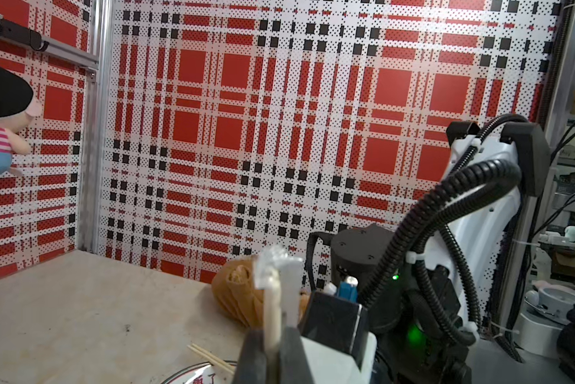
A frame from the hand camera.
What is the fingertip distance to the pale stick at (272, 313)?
2.0cm
